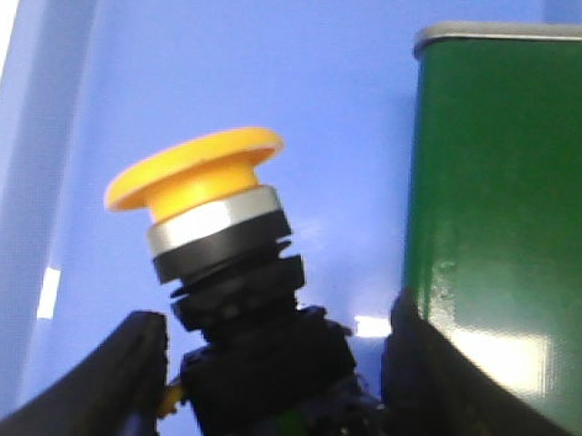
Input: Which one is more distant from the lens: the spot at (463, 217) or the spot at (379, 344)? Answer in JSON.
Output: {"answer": "spot at (379, 344)"}
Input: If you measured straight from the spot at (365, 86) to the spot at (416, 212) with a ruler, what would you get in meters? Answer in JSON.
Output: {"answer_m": 0.094}
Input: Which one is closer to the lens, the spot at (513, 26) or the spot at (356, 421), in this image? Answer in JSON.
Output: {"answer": "spot at (356, 421)"}
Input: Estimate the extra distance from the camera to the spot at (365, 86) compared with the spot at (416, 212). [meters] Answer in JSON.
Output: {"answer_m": 0.074}
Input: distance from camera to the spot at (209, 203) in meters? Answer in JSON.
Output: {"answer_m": 0.113}
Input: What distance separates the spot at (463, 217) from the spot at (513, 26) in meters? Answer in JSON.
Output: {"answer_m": 0.066}
